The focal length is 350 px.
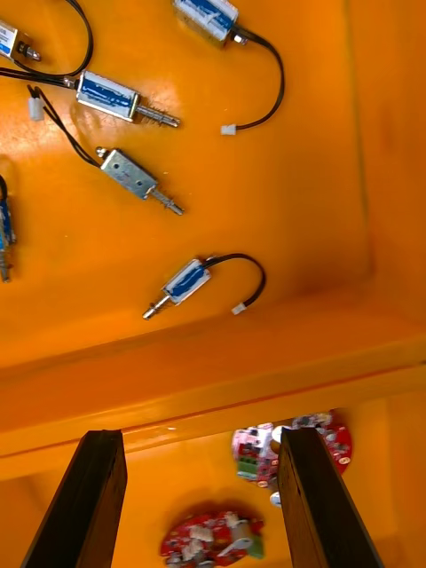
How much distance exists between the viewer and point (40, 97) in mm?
183

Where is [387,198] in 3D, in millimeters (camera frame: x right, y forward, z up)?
(102, 193, 43)

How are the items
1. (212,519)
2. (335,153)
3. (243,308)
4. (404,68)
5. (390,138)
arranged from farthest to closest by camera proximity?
(212,519), (243,308), (335,153), (390,138), (404,68)

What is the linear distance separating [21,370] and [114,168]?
0.16 metres

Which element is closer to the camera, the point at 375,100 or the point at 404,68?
the point at 404,68

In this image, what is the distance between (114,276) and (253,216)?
97mm

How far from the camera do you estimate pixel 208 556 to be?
0.31 metres

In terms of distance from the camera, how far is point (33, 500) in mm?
290

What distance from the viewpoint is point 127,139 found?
20.0 cm

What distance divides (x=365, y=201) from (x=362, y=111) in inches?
2.06

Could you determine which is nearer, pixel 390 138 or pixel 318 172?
pixel 390 138

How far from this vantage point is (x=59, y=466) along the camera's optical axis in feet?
0.65

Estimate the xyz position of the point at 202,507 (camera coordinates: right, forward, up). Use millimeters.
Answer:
(-1, 301, -202)

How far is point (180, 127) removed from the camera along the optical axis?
0.20 m

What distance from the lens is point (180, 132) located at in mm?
199

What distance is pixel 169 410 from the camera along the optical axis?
0.19 metres

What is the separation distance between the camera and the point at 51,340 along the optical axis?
0.24 meters

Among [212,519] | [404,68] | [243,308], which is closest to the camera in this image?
[404,68]

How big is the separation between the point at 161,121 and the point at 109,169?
0.127 feet

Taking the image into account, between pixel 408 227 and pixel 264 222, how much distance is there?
7.9cm

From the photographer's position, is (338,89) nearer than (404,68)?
No

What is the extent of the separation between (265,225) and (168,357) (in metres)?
0.10

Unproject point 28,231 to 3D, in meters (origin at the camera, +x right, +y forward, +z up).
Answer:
(-0.109, 0.216, 0.028)
